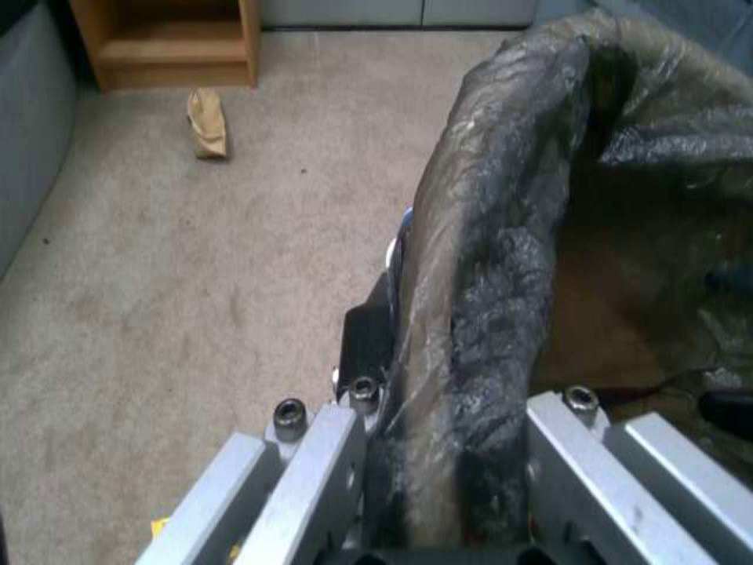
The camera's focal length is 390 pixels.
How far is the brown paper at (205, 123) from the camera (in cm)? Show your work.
Actual size ≈ 7.5 cm
Edge pixels: (191, 127), (223, 120)
Size in the image = √((223 - 191)² + (127 - 120)²) = 33 px
Distance from the camera = focal length × actual size / size in the image = 390 × 7.5 / 33 = 88.6 cm
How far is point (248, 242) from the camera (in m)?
0.80
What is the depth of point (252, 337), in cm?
66.9
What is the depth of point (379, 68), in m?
1.29
